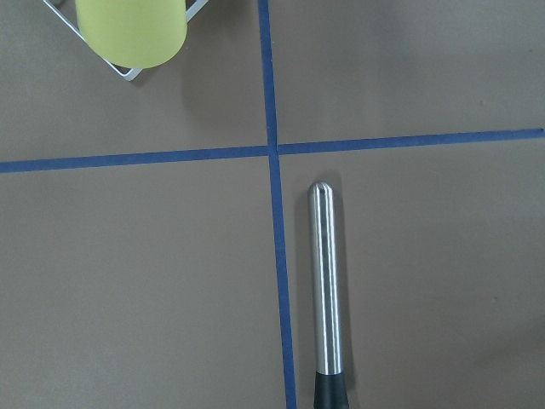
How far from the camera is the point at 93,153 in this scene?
36.7cm

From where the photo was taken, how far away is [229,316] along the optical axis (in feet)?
1.229

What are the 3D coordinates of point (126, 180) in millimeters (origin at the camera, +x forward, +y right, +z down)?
(368, -136, -25)

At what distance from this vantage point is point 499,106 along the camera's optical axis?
38.6 cm

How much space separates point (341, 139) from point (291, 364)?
0.722 ft

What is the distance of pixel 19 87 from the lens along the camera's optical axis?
0.362 m

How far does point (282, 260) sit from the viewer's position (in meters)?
0.377

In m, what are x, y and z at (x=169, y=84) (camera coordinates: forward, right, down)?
(0.369, -0.097, -0.114)

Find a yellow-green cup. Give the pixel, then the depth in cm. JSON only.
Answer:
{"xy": [132, 30], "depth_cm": 26.7}

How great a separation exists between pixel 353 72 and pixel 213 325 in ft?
0.902

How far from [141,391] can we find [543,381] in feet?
1.290

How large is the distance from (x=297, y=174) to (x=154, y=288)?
17.2 cm

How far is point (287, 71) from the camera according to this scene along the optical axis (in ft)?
1.230

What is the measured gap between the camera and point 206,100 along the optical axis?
37.1 centimetres

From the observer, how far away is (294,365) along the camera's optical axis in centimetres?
37.8
